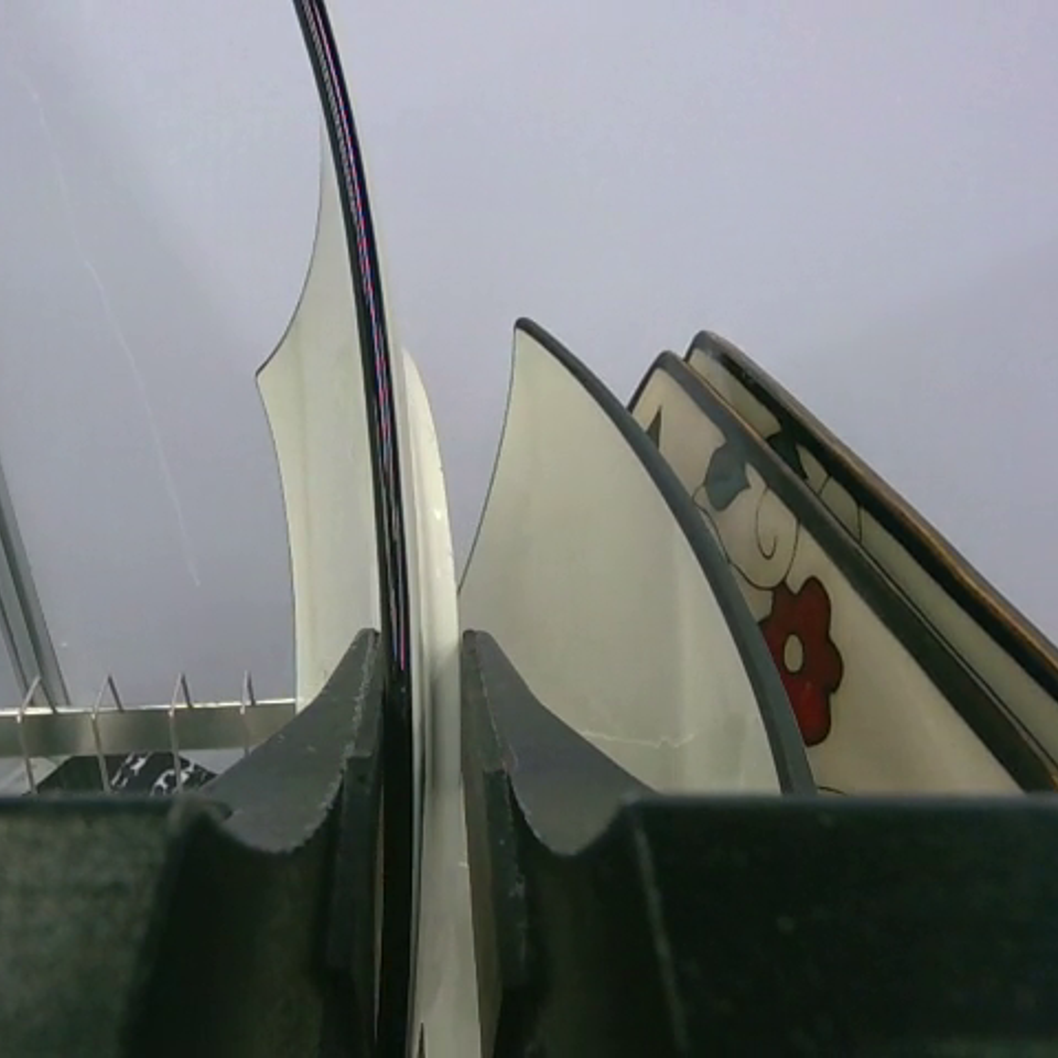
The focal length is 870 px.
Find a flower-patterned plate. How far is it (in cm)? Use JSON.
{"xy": [1003, 649], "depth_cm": 14.9}
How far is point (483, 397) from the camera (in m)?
0.489
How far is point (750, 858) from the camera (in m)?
0.032
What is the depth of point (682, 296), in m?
0.413
